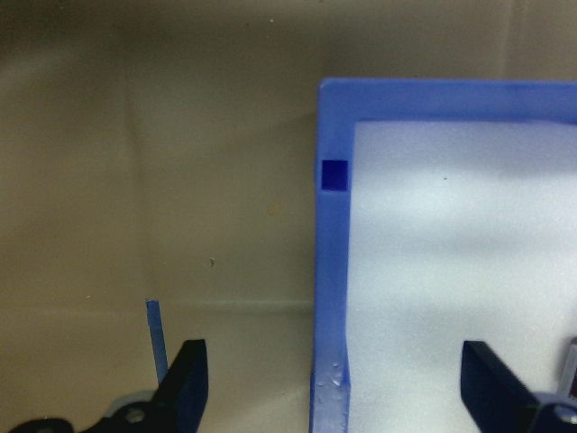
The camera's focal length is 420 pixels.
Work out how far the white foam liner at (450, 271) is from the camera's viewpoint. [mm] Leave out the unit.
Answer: 262
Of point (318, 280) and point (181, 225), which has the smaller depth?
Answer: point (318, 280)
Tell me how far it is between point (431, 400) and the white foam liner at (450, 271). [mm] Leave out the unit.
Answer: 97
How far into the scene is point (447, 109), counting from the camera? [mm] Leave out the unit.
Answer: 124
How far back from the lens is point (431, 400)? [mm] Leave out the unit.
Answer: 290
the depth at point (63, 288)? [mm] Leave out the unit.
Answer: 307
